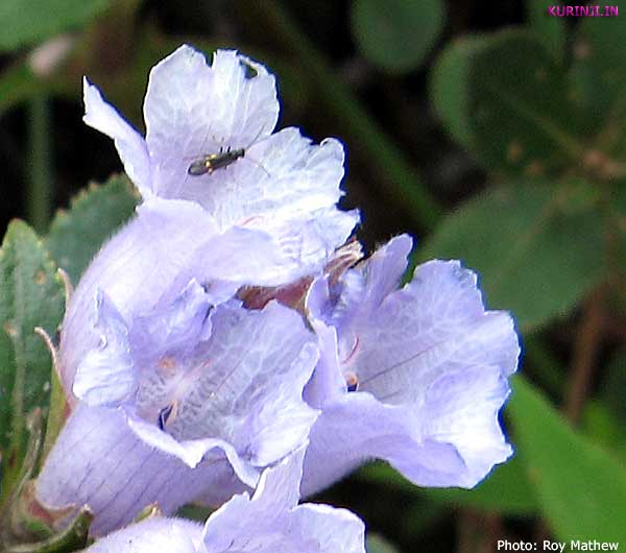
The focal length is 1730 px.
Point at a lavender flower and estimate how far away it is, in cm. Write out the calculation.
Location: (210, 206)
Endpoints: (63, 378), (275, 96)
Span in the image = sqrt((275 - 63)^2 + (378 - 96)^2) = 353 px
True span ≈ 2.9 cm
Distance = focal length * true span / span in the image = 1730 * 2.9 / 353 = 14.2 cm
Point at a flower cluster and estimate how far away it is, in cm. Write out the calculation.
Location: (258, 334)
Endpoints: (149, 79), (362, 547)
Span in the image = sqrt((362 - 149)^2 + (547 - 79)^2) = 514 px
True span ≈ 4.1 cm
Distance = focal length * true span / span in the image = 1730 * 4.1 / 514 = 13.8 cm
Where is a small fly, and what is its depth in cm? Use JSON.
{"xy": [222, 159], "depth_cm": 14.4}
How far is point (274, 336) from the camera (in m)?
0.13
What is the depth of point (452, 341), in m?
0.14
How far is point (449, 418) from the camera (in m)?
0.14
